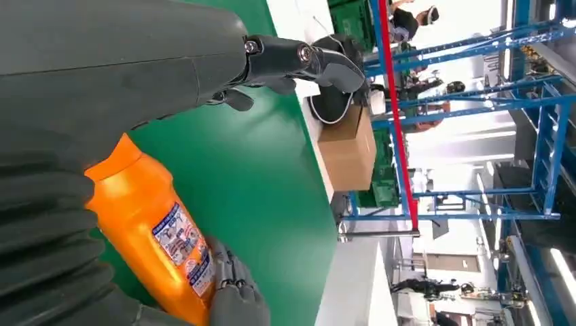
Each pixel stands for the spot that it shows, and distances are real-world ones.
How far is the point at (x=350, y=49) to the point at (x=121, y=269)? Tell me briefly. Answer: approx 73.0 cm
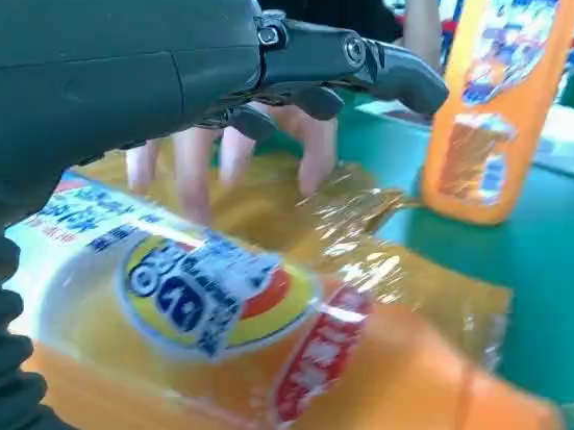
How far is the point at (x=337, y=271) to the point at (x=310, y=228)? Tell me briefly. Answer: approx 5.7 cm
